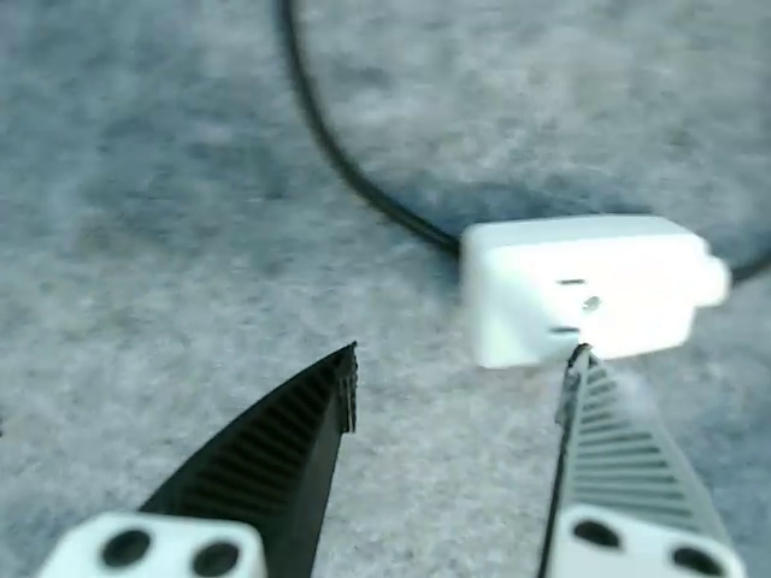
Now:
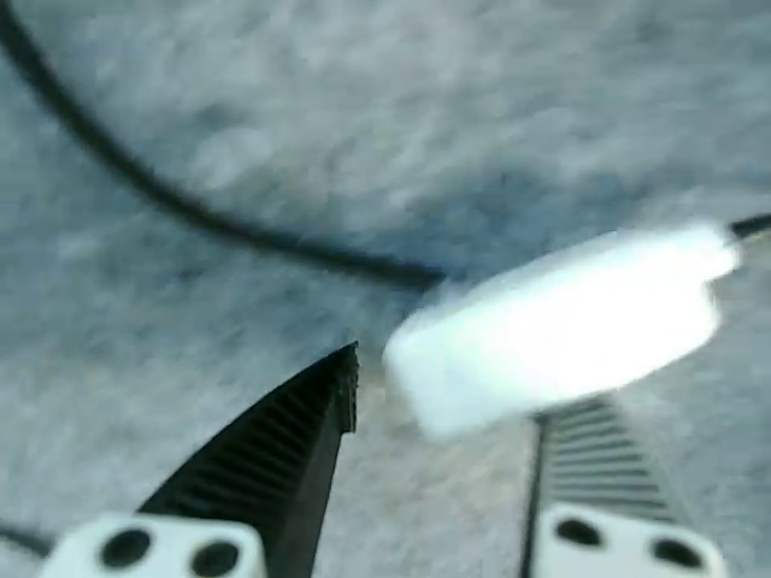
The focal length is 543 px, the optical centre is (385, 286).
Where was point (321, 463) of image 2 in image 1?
on the gripper
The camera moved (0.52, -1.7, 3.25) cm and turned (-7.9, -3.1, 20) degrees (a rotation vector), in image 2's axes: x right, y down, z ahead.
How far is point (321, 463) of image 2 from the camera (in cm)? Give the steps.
Match in image 1: it moves with the camera, so can't triangulate
Estimated depth ≈ 10.5 cm
